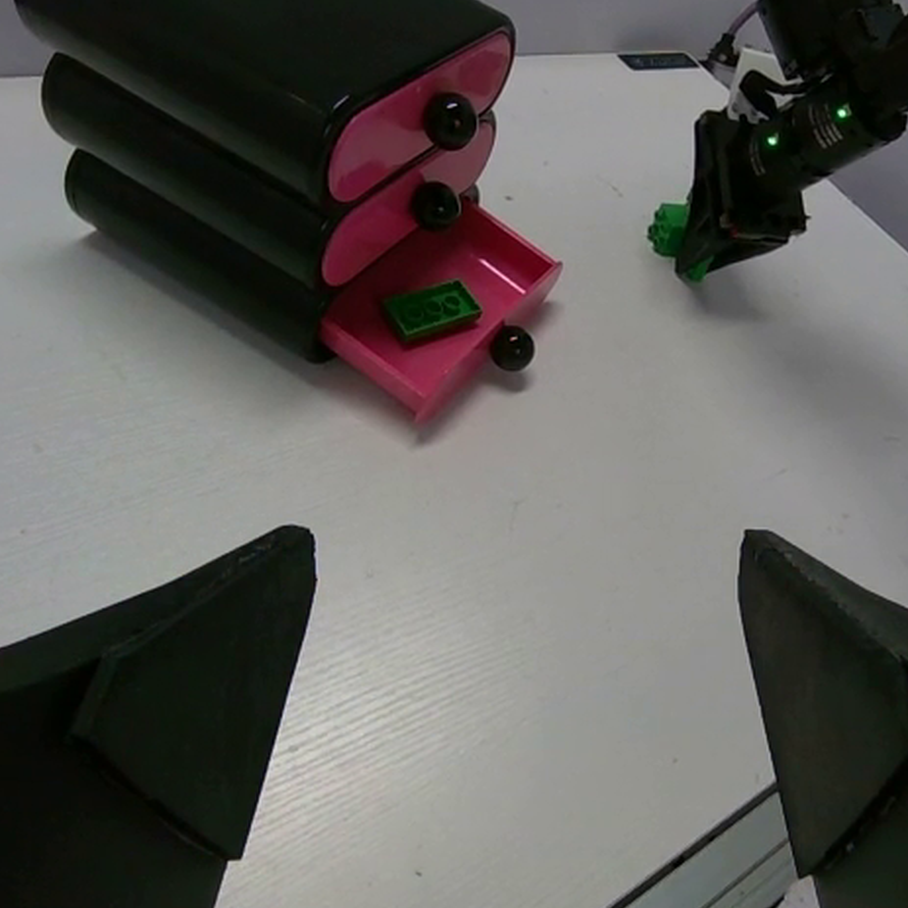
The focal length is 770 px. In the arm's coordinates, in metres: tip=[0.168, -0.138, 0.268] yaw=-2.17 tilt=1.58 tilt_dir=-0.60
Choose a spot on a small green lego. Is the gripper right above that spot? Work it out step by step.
Small green lego: at (422, 314)
Going straight down, the gripper lands at: (374, 851)
Error right in the picture ≈ -0.021 m, after correcting for the viewing angle (in raw pixels, the point is right of the landing spot)
Error up in the picture ≈ 0.323 m
Picture right, in the arm's axes = (cos(yaw), sin(yaw)) = (cos(-2.17), sin(-2.17)) = (-0.564, -0.826)
Picture up, in the arm's axes = (-sin(yaw), cos(yaw)) = (0.826, -0.564)
Move = error right × picture right + error up × picture up = -0.021 × (-0.564, -0.826) + 0.323 × (0.826, -0.564) = (0.279, -0.165) m
Goal = tip + move = (0.168, -0.138) + (0.279, -0.165) = (0.447, -0.303) m
Distance to move = √(0.279² + (-0.165)²) = 0.324 m
Lined up (within 0.02 m)? 0.324 ≥ 0.02, so no
